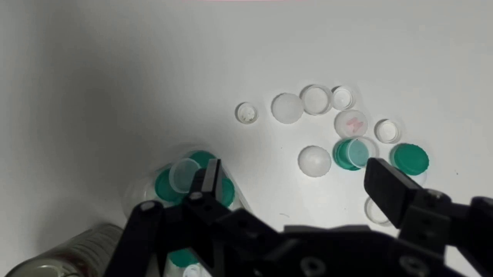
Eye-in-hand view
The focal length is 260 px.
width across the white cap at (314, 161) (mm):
43
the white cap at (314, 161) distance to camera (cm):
33.5
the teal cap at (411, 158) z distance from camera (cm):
33.9
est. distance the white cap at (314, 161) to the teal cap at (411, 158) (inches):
4.9
